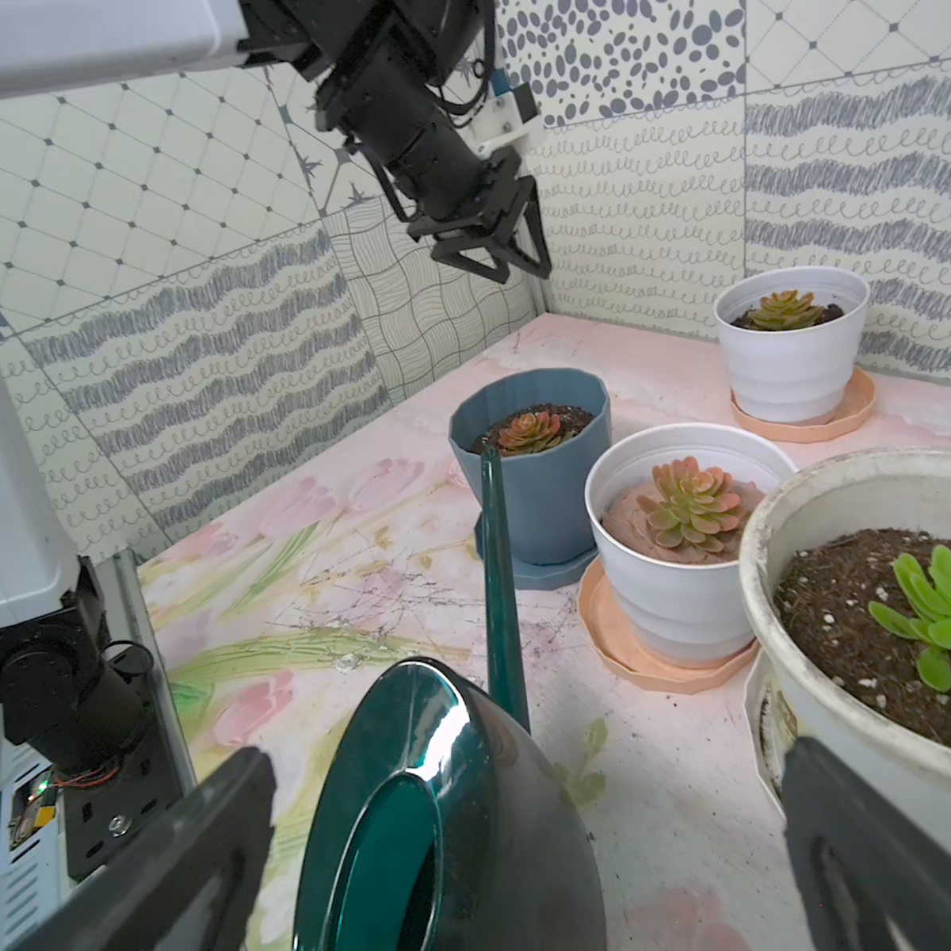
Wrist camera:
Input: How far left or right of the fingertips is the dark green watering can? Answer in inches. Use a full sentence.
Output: The TCP must translate sideways to align with the dark green watering can, by 1.0 inches to the left.
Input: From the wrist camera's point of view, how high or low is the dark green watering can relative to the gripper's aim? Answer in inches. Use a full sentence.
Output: Relative to where the jaws point in the wrist view, the dark green watering can is 4.3 inches down.
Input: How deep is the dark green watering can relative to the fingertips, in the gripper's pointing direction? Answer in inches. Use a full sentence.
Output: The along-axis distance from the fingertips to the dark green watering can works out to 1.8 inches.
